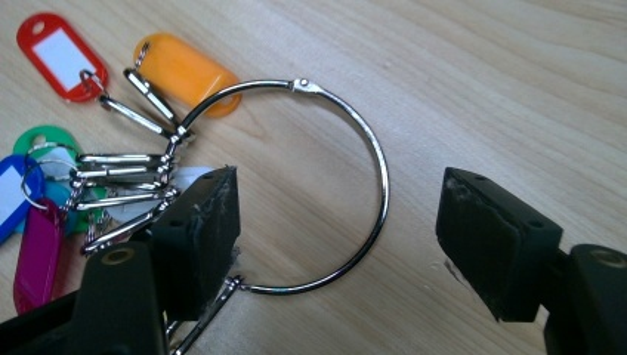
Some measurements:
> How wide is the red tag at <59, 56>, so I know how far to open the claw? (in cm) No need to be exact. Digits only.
2
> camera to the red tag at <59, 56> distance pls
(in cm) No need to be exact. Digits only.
13
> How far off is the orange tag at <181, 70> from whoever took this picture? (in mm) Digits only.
133
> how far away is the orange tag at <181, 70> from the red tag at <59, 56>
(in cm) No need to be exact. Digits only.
5
